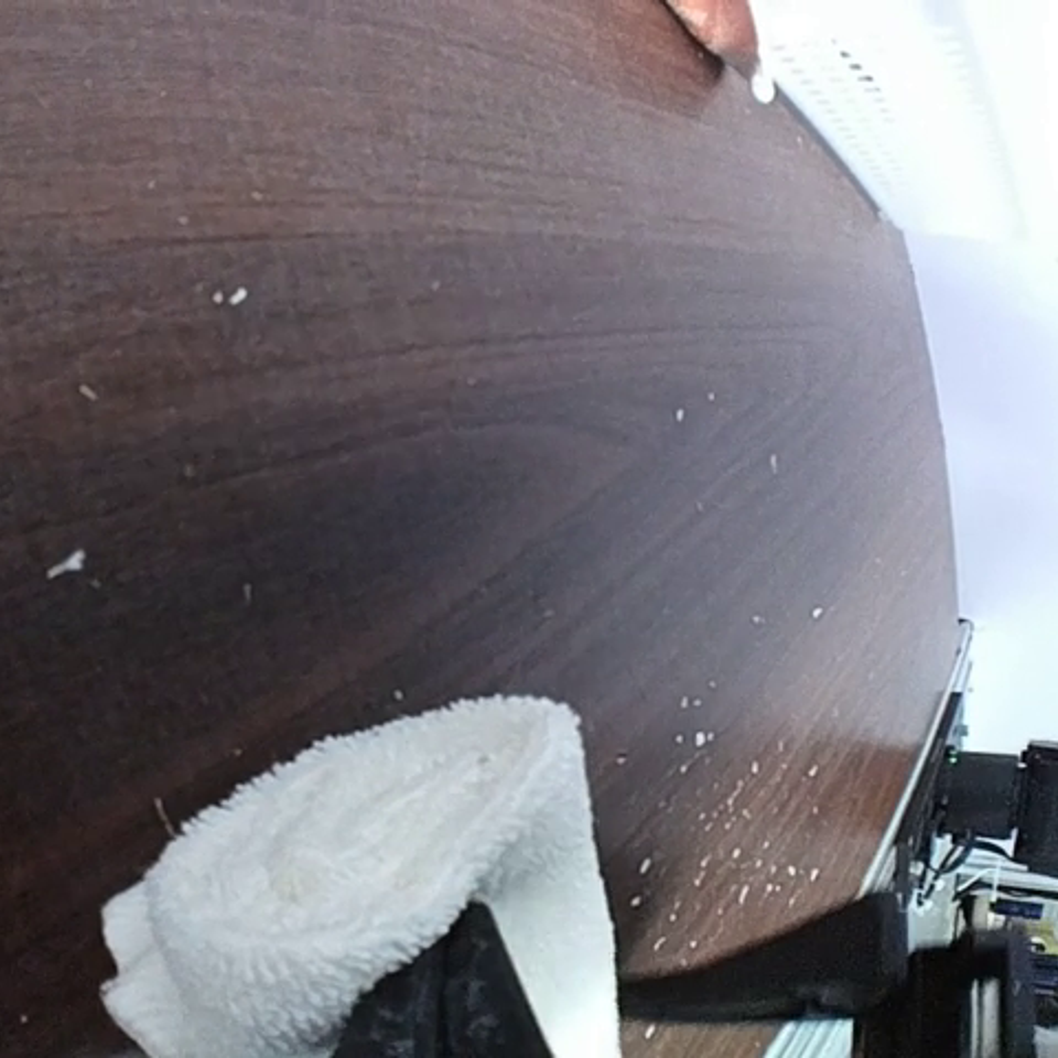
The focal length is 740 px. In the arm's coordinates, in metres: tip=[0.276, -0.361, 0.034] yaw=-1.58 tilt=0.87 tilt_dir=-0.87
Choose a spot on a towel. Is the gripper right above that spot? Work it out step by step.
Towel: pixel (305, 887)
Going straight down, the gripper lands at: (325, 881)
Gap right in the picture ≈ -0.019 m
Gap up in the picture ≈ 0.010 m
Picture right, in the arm's axes = (cos(yaw), sin(yaw)) = (cos(-1.58), sin(-1.58)) = (-0.009, -1.000)
Picture up, in the arm's axes = (-sin(yaw), cos(yaw)) = (1.000, -0.009)
Move = gap right * picture right + gap up * picture up = -0.019 * (-0.009, -1.000) + 0.010 * (1.000, -0.009) = (0.010, 0.019) m
Target = tip + move = (0.276, -0.361) + (0.010, 0.019) = (0.286, -0.342) m
Distance to move = sqrt(0.010^2 + 0.019^2) = 0.021 m
Lined up (within 0.02 m)? 0.021 >= 0.02, so no
